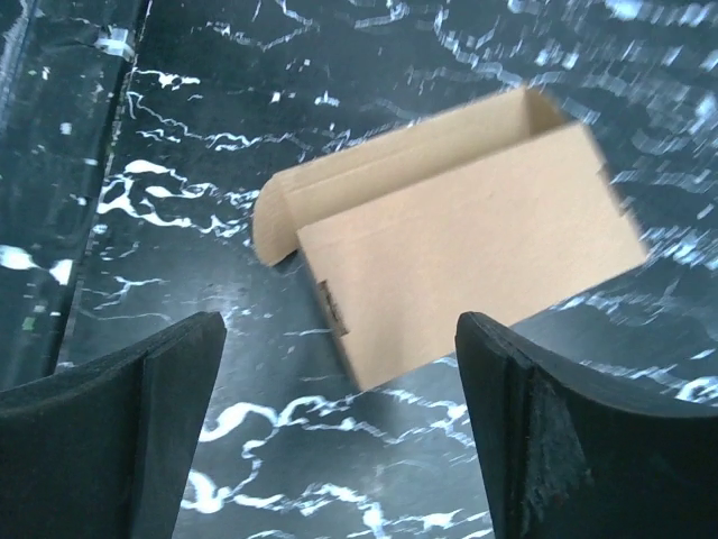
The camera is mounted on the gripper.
> Camera distance of the spot at pixel <307, 102>? Tell me briefly.
30.1 cm from the camera.
> what is distance of the spot at pixel <505, 57> to the camera
Tell me briefly.
Estimated at 32.1 cm.
> Give the depth of the spot at pixel <16, 266> relative to the camera. Answer in a sentence.
It's roughly 26.9 cm from the lens.
